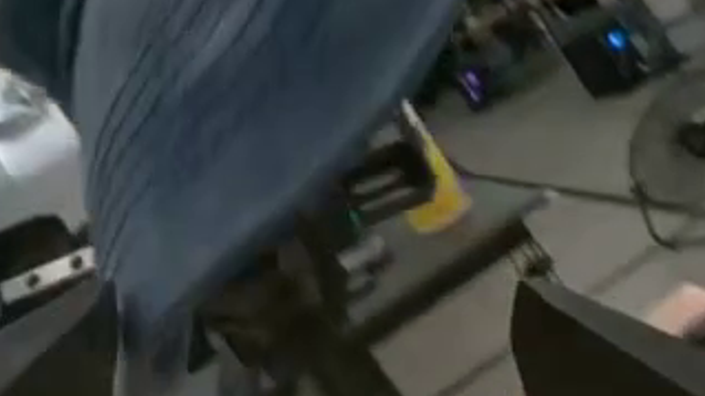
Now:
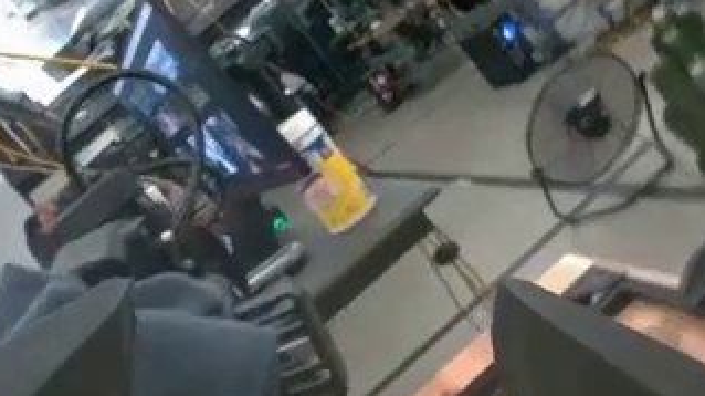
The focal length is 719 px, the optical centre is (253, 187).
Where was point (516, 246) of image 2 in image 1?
[604, 266]
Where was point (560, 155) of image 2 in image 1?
[664, 174]
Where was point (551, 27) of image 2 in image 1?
[663, 38]
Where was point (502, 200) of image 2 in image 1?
[596, 216]
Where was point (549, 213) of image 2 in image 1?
[645, 235]
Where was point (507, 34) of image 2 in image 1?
[614, 41]
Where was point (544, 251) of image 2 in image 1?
[639, 275]
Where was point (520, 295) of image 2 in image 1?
on the gripper
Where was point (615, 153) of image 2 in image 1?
out of view
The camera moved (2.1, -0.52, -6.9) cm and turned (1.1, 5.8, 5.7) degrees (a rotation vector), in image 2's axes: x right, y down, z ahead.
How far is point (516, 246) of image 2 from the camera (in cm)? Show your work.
Same point in image 1: (604, 266)
Lens distortion: small
Without the rotation = (604, 266) rotated by (-1.1, -5.8, -5.7) degrees = (525, 246)
Parallax in x = 525 - 516 = 9 px, too small to triangulate
Estimated depth ≈ 322.5 cm
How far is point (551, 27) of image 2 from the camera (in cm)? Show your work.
Same point in image 1: (663, 38)
Lens distortion: small
Without the rotation = (663, 38) rotated by (-1.1, -5.8, -5.7) degrees = (555, 25)
Parallax in x = 555 - 551 = 4 px, too small to triangulate
Estimated depth ≈ 511.3 cm
